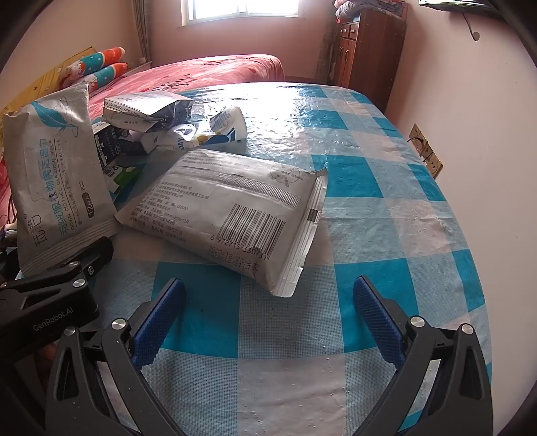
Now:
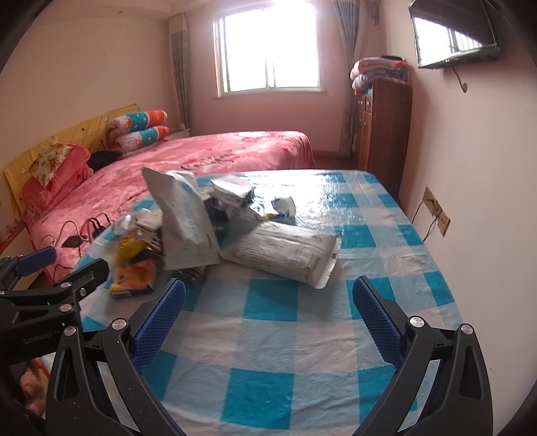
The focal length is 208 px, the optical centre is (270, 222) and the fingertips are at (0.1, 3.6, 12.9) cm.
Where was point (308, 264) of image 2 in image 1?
[257, 239]
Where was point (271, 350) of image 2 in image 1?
[196, 407]
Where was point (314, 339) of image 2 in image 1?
[272, 393]
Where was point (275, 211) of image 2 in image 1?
[211, 131]
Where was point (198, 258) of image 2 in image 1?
[71, 240]
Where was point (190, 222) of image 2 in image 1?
[49, 185]
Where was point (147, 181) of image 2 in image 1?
out of view
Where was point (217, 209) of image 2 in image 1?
[127, 140]
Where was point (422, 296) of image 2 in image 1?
[452, 296]
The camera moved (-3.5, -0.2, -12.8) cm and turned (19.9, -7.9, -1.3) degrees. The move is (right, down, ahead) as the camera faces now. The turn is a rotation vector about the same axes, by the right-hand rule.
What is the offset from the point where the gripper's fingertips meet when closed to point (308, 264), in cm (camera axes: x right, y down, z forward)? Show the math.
In image 1: (257, 239)
Lens distortion: small
With the camera's turn undone = (257, 239) rotated by (-19.9, 7.9, 1.3) degrees = (285, 317)
Parallax in y = 317 - 264 = 53 px
Pixels from centre = 317 - 222 = 95 px
Depth = (focal length × move down - pixels from centre × move ahead) / parallax = (208 × (-0.2) - 95 × (-12.8)) / 53 = (-41.6 - (-1216)) / 53 = 1174.4 / 53 = 22.2 cm
Right of the camera ≈ 4.2 cm
Down from the camera ≈ 4.7 cm
Offset = (right, down, depth) - fingertips = (4.2, 4.7, 22.2) - (0.1, 3.6, 12.9) = (4.1, 1.1, 9.3) cm
Would the fingertips close on that exact spot? no
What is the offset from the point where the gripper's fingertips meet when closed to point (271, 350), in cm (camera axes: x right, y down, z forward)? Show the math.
In image 1: (196, 407)
Lens distortion: too large to triangulate
Depth by eye ≈ 16.6 cm
Right of the camera ≈ 0.1 cm
Down from the camera ≈ 11.9 cm
Offset = (right, down, depth) - fingertips = (0.1, 11.9, 16.6) - (0.1, 3.6, 12.9) = (0.0, 8.3, 3.7) cm
Would the fingertips close on that exact spot? no
